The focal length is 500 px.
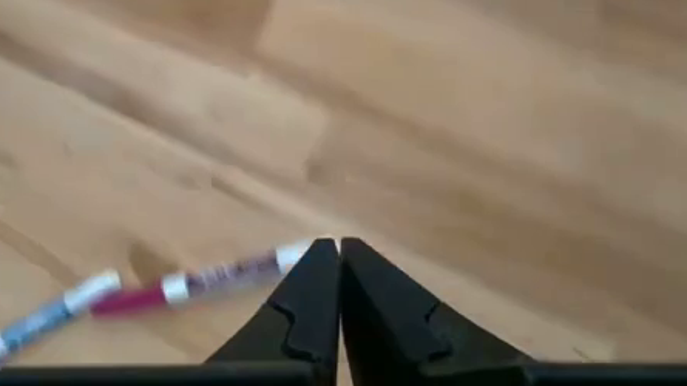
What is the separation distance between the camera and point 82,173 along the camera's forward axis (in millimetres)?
263

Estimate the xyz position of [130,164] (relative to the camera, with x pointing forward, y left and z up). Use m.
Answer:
(0.256, 0.113, 0.015)

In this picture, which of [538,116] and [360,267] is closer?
[360,267]

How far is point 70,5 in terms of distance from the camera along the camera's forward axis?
268 mm

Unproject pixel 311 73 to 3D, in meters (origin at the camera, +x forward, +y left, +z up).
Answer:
(0.234, 0.016, 0.056)

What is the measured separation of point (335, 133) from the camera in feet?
0.76

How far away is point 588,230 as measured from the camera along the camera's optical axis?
0.20 metres

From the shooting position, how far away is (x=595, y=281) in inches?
8.05

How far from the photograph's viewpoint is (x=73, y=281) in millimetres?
263

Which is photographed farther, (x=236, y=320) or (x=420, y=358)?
(x=236, y=320)

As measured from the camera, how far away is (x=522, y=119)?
0.21 metres

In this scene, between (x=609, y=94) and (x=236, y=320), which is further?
(x=236, y=320)

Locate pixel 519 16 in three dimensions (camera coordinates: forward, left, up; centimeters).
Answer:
(21.3, -7.2, 7.4)

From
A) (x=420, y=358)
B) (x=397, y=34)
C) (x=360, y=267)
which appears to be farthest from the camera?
(x=397, y=34)

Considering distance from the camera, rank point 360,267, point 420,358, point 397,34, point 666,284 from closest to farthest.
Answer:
point 420,358 → point 360,267 → point 666,284 → point 397,34

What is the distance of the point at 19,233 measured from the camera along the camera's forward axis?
0.27m

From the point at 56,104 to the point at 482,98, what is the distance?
0.23 m

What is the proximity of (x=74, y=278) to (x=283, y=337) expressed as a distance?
0.24 metres

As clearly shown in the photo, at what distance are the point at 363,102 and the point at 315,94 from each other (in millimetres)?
23

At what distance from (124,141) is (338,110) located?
11.9cm

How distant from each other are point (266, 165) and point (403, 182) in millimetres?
65

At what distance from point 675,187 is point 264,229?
16.7cm

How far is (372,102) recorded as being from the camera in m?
0.23
